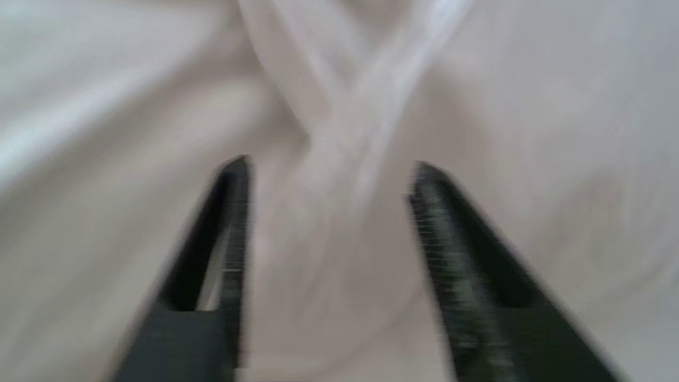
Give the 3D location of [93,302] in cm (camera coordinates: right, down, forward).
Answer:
(-8.6, 3.9, 14.9)

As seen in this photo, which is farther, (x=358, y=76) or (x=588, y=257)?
(x=588, y=257)

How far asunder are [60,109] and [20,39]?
0.090 feet

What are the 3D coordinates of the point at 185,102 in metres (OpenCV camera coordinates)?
(-0.057, -0.032, 0.160)

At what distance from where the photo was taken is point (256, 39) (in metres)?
0.162

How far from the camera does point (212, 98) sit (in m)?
0.163

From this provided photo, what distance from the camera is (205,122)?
163 mm

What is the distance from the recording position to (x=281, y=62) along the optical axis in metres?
0.159

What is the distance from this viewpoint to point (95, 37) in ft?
0.483

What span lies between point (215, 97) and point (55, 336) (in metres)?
0.101

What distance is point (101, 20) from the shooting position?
0.488 ft

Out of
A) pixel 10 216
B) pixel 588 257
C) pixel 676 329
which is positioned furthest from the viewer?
pixel 676 329

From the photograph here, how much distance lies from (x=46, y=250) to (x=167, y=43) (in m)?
0.082

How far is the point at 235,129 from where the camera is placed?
162 mm

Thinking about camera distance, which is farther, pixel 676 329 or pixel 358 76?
pixel 676 329

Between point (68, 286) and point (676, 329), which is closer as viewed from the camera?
point (68, 286)

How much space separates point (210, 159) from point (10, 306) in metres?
0.082

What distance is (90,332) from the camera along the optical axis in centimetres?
15.0

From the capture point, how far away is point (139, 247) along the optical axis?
0.513 ft

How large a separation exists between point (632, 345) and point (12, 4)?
1.203ft

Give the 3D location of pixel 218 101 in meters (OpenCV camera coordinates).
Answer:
(-0.045, -0.033, 0.163)

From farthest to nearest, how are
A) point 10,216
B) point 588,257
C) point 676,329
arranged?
point 676,329 → point 588,257 → point 10,216

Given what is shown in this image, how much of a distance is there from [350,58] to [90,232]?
0.109 meters
